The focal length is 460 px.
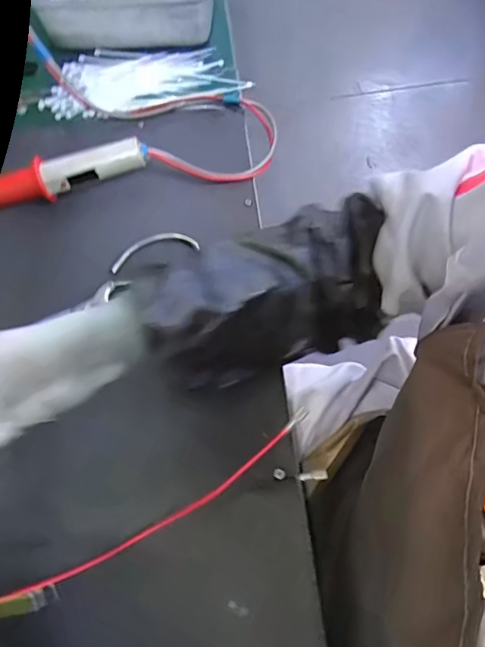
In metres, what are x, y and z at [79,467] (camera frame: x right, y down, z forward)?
(-0.131, 0.115, 0.368)

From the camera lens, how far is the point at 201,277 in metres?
0.30

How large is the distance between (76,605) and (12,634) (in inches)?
1.72

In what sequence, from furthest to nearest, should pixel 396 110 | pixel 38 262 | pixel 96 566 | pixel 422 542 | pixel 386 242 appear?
pixel 396 110 → pixel 38 262 → pixel 96 566 → pixel 386 242 → pixel 422 542

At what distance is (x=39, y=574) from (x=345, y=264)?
0.32m

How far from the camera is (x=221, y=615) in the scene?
33.7 centimetres

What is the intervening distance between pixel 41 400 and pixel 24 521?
0.15 metres

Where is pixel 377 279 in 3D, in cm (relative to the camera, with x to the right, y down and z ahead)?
(9.4, -3.1, 31.9)

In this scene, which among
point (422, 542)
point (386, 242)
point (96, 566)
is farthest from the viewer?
point (96, 566)

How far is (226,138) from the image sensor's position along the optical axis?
0.55 metres

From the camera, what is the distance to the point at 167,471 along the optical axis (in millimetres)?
374

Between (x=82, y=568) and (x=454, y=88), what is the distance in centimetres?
177.5

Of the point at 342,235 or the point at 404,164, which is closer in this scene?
the point at 342,235

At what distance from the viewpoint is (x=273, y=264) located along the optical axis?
31.4 cm

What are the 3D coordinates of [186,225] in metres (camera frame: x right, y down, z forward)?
(-0.063, -0.112, 0.520)

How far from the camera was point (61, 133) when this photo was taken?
1.808 feet

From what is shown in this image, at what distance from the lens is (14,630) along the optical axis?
1.058ft

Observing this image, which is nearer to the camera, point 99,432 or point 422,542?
point 422,542

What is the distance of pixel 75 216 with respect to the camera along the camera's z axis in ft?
1.73

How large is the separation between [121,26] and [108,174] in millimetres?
236

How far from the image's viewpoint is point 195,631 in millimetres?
334

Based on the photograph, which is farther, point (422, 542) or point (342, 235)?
point (342, 235)

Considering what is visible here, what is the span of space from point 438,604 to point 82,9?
67.3 centimetres
